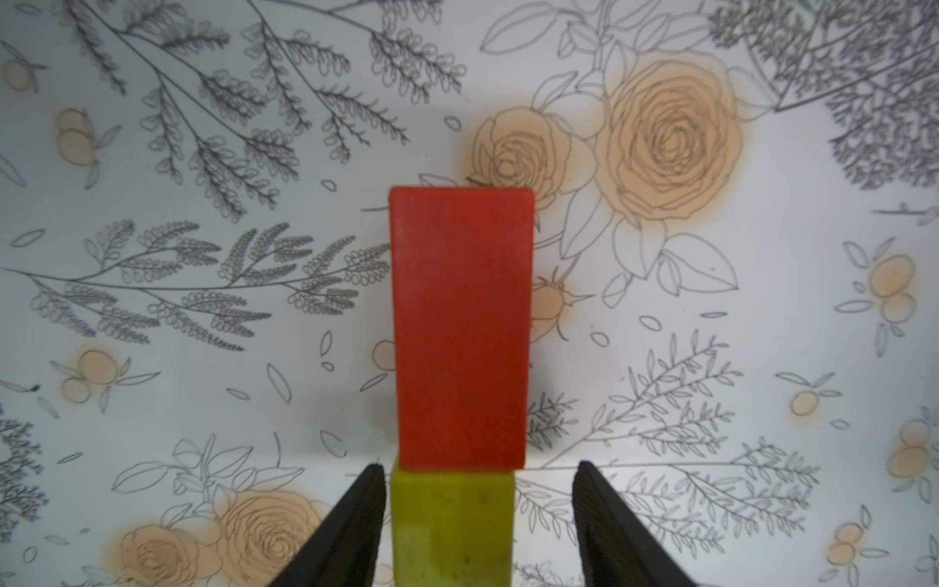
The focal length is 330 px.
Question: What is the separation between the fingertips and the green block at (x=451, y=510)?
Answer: About 19 mm.

